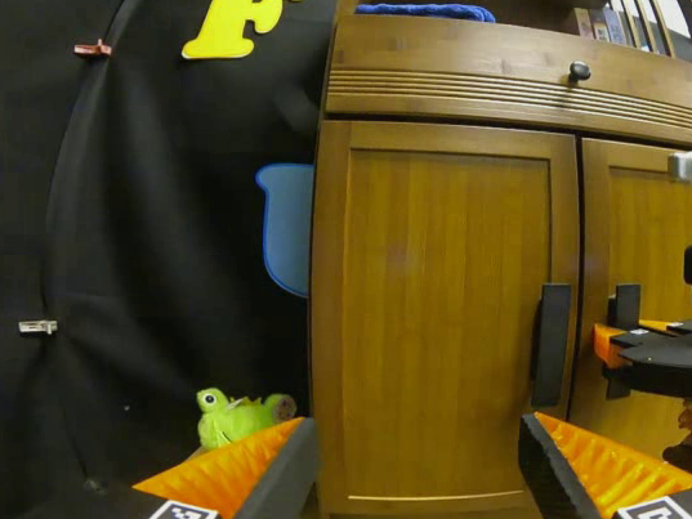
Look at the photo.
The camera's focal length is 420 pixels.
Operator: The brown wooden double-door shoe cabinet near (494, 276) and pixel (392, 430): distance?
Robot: About 8.7 inches.
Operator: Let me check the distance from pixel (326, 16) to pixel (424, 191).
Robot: About 31.4 inches.
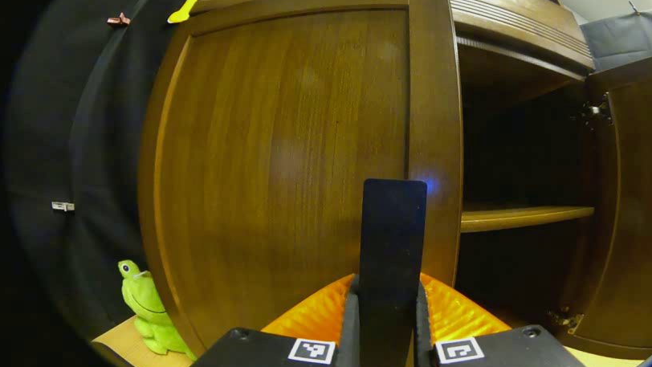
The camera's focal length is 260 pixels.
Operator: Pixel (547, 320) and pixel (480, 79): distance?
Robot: About 19.2 inches.
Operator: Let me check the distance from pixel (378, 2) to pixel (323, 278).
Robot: About 9.6 inches.
